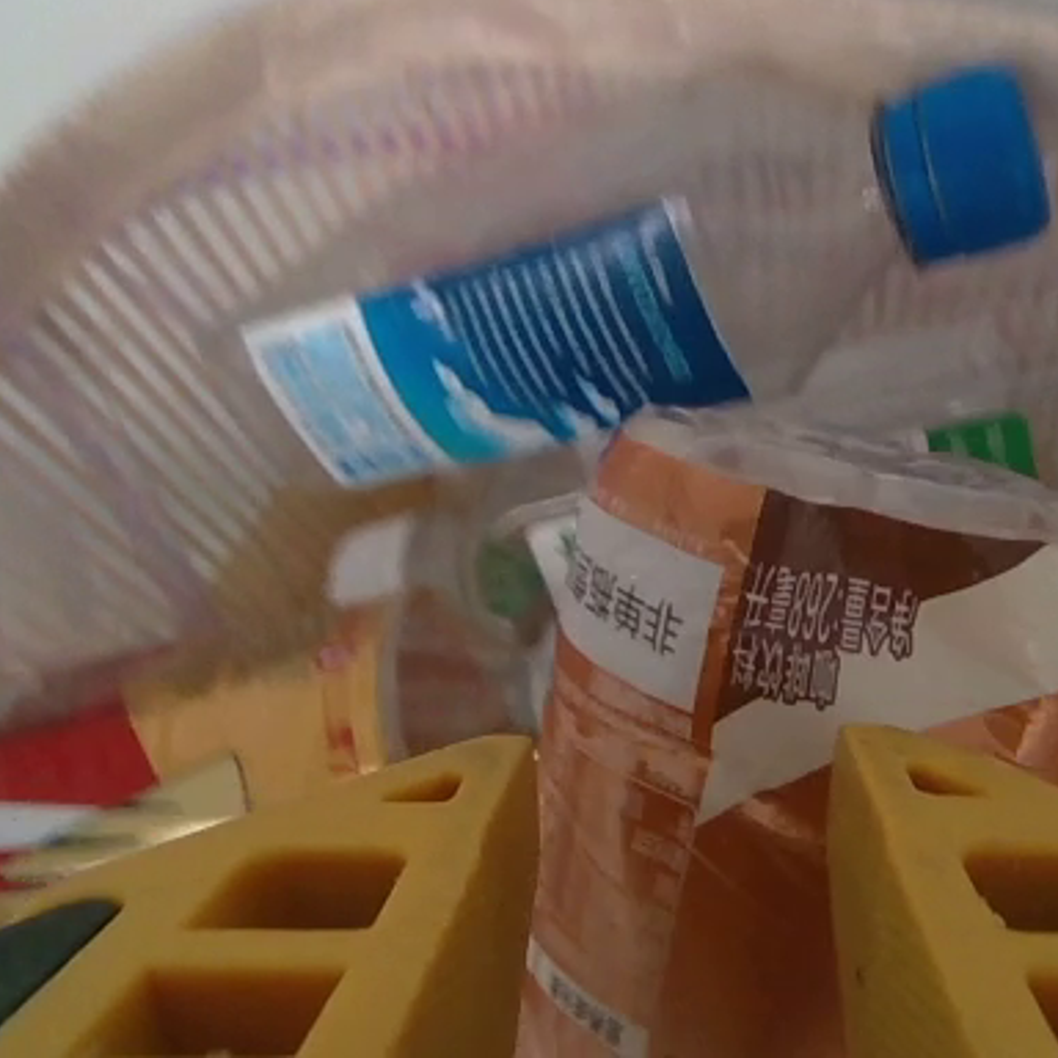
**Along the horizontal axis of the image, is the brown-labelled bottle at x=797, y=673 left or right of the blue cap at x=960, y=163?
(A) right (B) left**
(B)

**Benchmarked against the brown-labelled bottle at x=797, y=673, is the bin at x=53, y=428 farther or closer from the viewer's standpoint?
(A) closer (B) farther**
(B)

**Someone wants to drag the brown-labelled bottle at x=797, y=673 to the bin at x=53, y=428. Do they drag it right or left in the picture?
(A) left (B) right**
(A)

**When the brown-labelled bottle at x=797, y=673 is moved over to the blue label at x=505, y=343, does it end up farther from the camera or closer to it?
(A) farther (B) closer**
(A)

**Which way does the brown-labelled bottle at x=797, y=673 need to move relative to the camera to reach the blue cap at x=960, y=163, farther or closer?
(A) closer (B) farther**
(B)

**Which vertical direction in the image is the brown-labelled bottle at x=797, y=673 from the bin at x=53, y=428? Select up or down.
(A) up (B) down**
(B)

